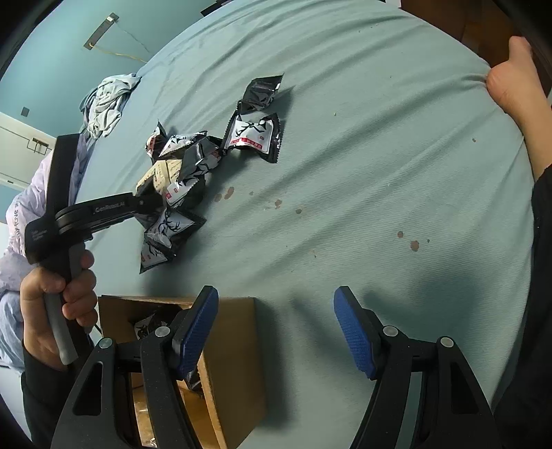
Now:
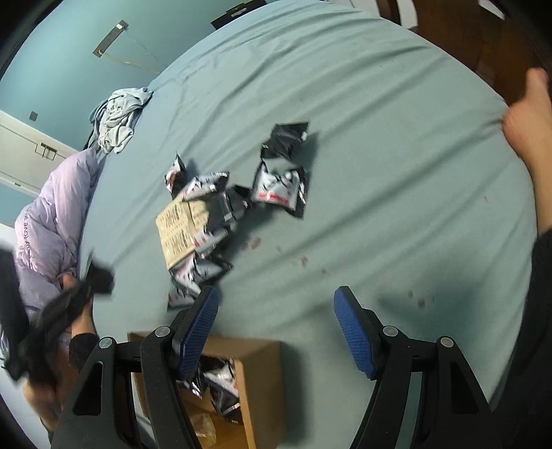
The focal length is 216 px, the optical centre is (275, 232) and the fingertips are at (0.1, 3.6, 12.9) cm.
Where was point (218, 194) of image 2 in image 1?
[192, 146]
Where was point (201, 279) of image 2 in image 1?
[172, 232]
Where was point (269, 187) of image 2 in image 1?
[241, 132]
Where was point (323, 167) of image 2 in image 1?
[297, 114]
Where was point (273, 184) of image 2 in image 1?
[245, 129]
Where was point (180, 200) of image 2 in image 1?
[158, 162]
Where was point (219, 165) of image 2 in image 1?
[198, 126]
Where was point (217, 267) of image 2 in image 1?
[189, 220]
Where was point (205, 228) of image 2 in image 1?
[178, 180]
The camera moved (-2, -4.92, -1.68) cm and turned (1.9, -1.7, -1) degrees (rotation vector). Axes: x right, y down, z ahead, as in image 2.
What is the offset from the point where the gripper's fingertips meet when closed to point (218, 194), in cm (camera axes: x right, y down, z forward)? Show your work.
In image 1: (192, 146)
Lens distortion: too large to triangulate
Estimated depth: about 23.8 cm
Right of the camera: about -6.6 cm
Down from the camera: about -4.3 cm
Offset = (right, down, depth) - fingertips = (-6.6, -4.3, 23.8) - (0.1, 3.6, 12.9) = (-6.7, -7.9, 10.9) cm
If I closed now, would that point be between the fingertips? no
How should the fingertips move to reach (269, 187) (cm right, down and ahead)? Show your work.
In image 1: (241, 132)
Lens distortion: too large to triangulate
Estimated depth: about 22.6 cm
Right of the camera = (x - centre x) * depth / focal length = (269 - 275) * 22.6 / 216 = -0.6 cm
Down from the camera = (y - centre y) * depth / focal length = (187 - 232) * 22.6 / 216 = -4.7 cm
Offset = (right, down, depth) - fingertips = (-0.6, -4.7, 22.6) - (0.1, 3.6, 12.9) = (-0.7, -8.3, 9.7) cm
If I closed now, would that point be between the fingertips? no
